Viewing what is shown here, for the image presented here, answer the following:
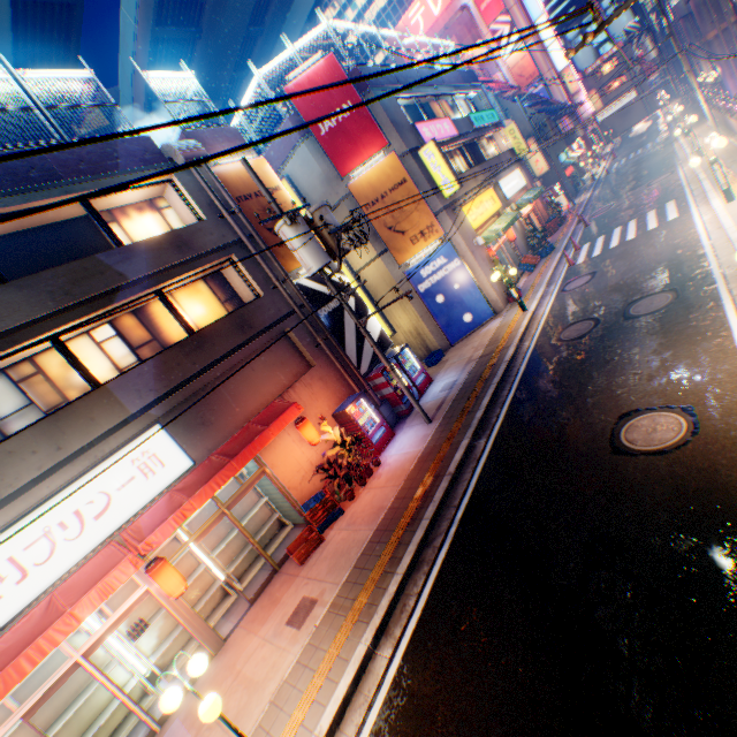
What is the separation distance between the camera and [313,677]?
6582mm

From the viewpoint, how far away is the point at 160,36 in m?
22.8

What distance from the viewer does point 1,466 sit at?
24.4 feet

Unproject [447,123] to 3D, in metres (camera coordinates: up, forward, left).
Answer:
(13.61, 20.50, -4.39)

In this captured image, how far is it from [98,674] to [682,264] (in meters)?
18.6

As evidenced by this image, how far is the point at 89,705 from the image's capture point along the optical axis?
28.0ft

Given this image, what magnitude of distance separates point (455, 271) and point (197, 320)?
38.6 ft

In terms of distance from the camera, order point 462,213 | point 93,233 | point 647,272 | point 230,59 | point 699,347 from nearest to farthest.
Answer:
1. point 699,347
2. point 93,233
3. point 647,272
4. point 462,213
5. point 230,59

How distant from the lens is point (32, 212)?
2734 mm

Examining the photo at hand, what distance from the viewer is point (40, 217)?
9.70 metres

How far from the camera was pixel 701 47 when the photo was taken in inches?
1437

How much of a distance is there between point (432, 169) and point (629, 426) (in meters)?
14.8

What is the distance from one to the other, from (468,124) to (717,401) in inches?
898

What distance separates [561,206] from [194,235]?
28.8m

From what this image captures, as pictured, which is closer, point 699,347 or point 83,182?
point 699,347

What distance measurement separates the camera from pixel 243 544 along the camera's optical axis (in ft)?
38.3

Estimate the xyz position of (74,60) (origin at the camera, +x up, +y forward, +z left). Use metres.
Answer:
(18.47, 22.09, 17.64)

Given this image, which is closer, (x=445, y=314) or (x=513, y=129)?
(x=445, y=314)

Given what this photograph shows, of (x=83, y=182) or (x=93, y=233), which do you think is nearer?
(x=83, y=182)

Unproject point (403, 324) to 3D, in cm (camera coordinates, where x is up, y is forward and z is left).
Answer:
(228, 1892, -180)

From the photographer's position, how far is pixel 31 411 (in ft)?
28.7

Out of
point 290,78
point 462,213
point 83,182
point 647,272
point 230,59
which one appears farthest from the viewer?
point 230,59

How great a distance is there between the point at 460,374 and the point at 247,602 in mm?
10371
